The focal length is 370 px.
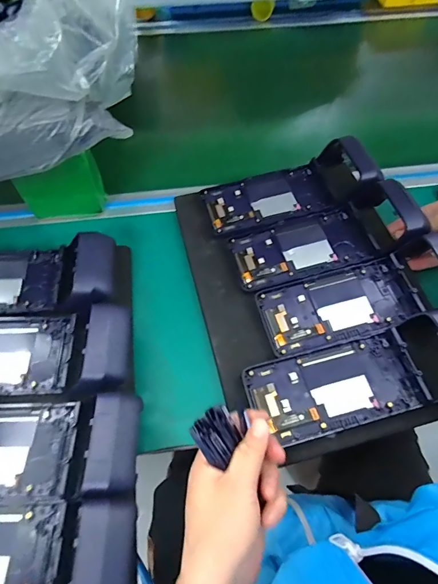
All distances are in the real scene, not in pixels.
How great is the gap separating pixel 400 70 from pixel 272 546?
85.1 centimetres

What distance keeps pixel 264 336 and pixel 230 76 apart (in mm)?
838

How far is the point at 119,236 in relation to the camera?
482 millimetres

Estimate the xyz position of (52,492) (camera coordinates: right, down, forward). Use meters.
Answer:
(-0.142, 0.171, 0.314)

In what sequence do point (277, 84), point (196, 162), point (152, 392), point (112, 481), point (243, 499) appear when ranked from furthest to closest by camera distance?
point (196, 162) → point (277, 84) → point (152, 392) → point (112, 481) → point (243, 499)

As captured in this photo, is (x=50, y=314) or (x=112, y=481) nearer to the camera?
(x=112, y=481)

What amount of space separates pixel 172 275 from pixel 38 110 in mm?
218

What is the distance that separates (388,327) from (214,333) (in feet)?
0.61

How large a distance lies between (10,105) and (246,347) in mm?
314

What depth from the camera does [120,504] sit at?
0.922 ft

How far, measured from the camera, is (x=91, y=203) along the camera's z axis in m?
0.47

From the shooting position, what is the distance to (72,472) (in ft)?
1.02

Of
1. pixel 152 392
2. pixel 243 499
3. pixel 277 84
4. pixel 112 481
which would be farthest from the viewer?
pixel 277 84

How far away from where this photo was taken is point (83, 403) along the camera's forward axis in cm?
34.6

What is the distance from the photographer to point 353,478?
1.982 ft

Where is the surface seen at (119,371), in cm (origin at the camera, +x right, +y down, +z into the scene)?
(-9.2, 7.4, 34.2)

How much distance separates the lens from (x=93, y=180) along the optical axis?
442mm

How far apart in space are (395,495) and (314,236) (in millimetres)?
437

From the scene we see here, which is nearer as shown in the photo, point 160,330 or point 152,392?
point 152,392

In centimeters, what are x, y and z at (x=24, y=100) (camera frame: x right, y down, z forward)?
(-17.2, -17.0, 32.7)

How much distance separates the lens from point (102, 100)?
0.38 meters

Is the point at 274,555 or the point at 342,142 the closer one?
the point at 274,555

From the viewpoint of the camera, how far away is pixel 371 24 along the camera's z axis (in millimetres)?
739
